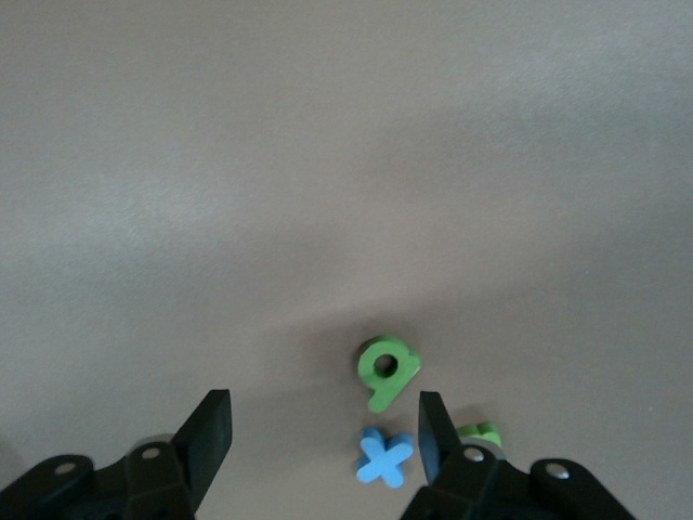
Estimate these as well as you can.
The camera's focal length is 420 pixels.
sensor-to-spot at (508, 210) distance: 6.9 inches.
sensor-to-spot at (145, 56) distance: 6.8 inches.
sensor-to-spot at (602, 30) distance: 6.3 inches.
